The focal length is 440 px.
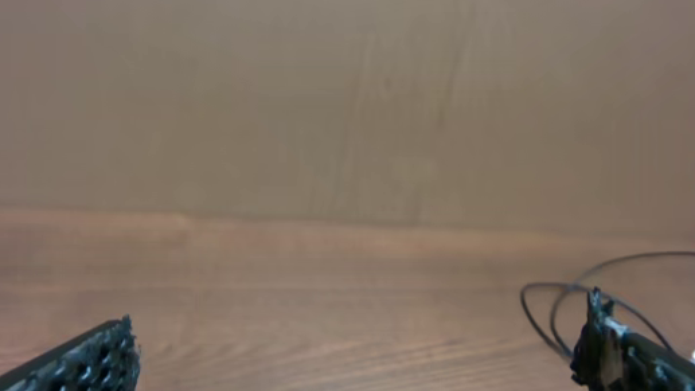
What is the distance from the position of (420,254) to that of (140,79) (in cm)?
46.7

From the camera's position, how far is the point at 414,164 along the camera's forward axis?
0.703m

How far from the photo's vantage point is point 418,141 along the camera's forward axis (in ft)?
2.246

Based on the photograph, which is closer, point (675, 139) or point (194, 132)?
point (194, 132)

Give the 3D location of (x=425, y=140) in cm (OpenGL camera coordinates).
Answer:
(12.2, 8.7, -68.6)

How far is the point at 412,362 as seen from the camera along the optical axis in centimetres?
49.2

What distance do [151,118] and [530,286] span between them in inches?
23.46

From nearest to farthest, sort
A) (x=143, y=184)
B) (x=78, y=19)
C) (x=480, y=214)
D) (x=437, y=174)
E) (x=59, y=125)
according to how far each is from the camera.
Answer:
(x=78, y=19)
(x=59, y=125)
(x=143, y=184)
(x=437, y=174)
(x=480, y=214)

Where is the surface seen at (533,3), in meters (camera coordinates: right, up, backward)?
(0.263, 0.273, -0.614)

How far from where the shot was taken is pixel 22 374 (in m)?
0.071

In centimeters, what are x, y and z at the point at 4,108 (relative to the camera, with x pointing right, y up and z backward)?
(-44.0, 11.2, -55.1)

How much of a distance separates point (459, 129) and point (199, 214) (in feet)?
1.392

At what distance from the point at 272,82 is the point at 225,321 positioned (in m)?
0.318

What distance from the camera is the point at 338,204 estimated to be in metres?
0.712

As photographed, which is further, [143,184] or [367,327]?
[143,184]

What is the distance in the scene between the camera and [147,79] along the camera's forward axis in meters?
0.568

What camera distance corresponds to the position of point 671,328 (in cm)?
62.8

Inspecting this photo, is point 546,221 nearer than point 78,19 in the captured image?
No

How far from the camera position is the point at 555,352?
0.545 m

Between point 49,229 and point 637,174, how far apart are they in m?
0.963

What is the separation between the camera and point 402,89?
0.640 meters

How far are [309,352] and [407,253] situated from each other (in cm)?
25.3

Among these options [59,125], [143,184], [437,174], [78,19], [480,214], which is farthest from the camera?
[480,214]
